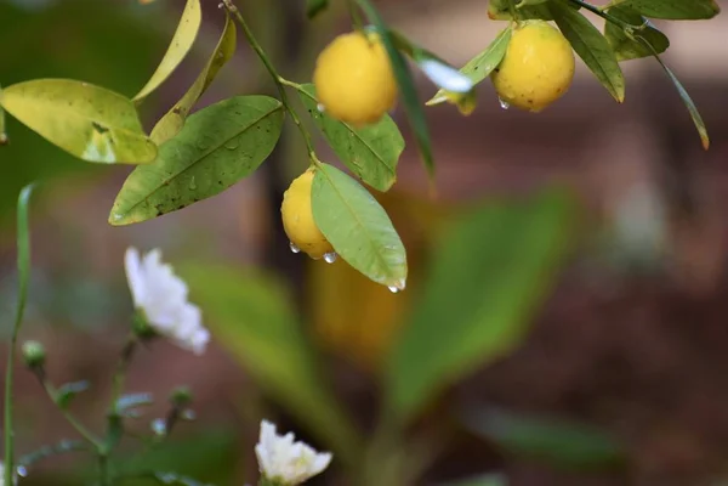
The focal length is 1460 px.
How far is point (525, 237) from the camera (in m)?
1.232
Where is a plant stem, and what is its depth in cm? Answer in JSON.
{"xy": [68, 413], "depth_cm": 53.9}
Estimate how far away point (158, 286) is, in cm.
56.0
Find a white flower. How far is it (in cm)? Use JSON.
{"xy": [165, 300], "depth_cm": 56.2}
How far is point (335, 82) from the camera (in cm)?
39.0
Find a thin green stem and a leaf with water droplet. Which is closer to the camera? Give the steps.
Thin green stem: pixel (121, 372), depth: about 55.7 cm
Leaf with water droplet: pixel (199, 163), depth: about 45.1 cm
Compare the depths: 45.1 < 55.7
Answer: leaf with water droplet
